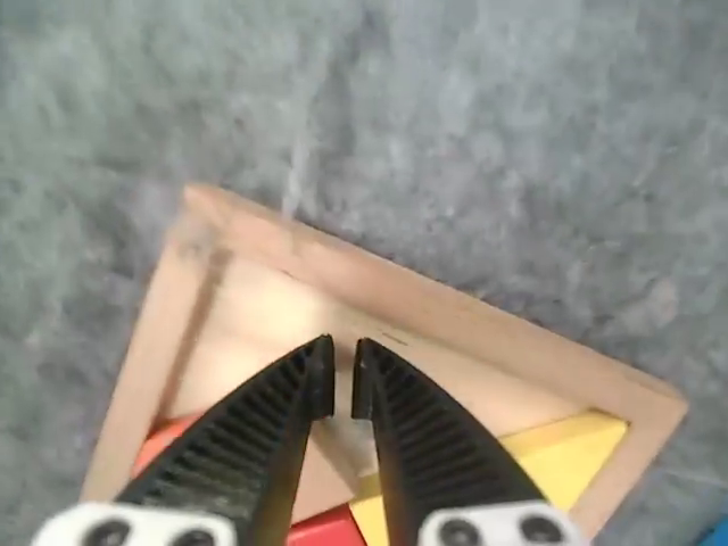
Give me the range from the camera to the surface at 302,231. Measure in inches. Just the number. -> 4.4
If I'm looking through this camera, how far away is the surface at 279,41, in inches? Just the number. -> 4.1
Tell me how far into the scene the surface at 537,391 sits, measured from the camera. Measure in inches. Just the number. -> 4.8
